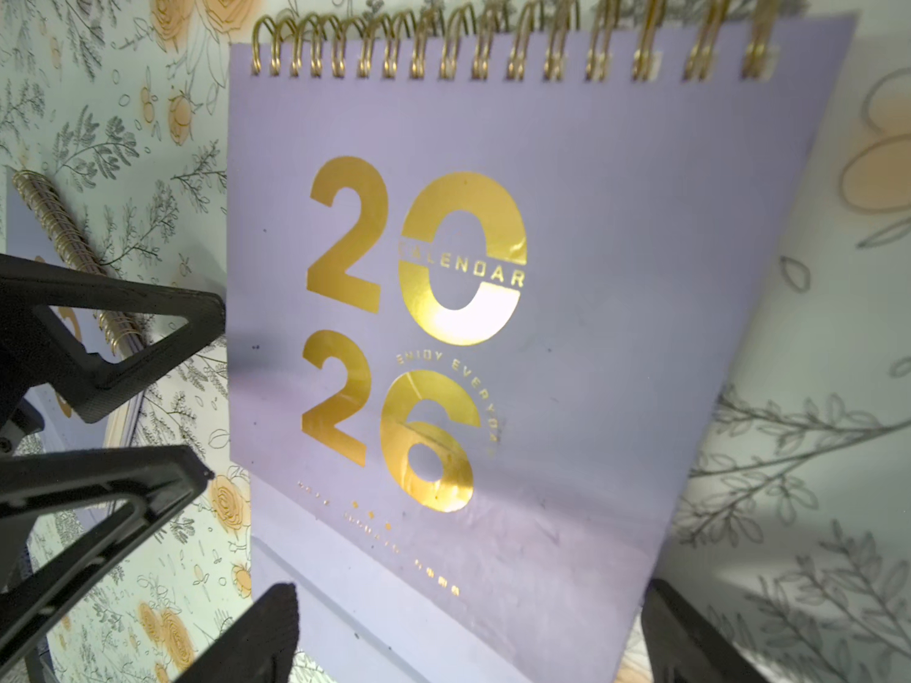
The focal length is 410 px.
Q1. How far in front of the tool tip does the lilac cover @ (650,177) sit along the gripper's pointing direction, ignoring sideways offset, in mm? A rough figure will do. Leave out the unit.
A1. 24

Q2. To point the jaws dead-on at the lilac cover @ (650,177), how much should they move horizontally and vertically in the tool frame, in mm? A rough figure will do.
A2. right by 35 and up by 83

